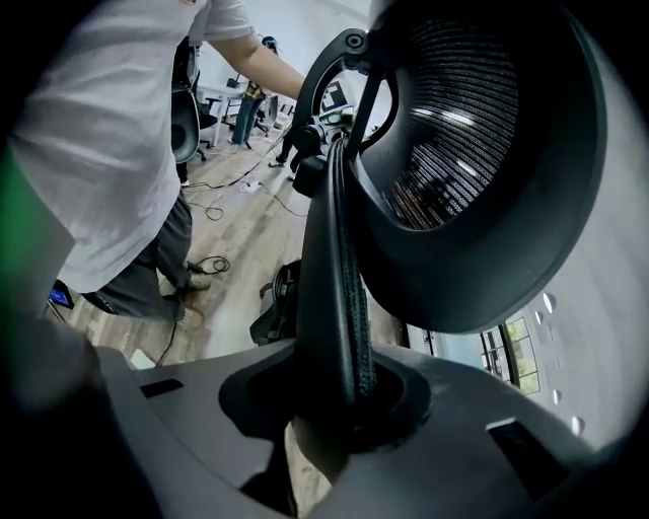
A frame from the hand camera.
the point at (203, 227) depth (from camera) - 1.16 metres
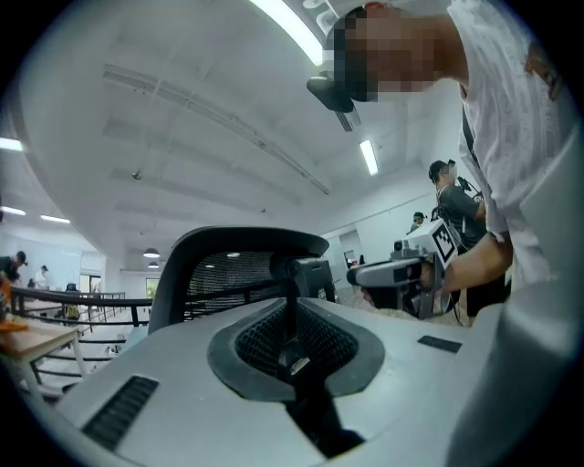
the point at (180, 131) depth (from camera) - 1.88 metres
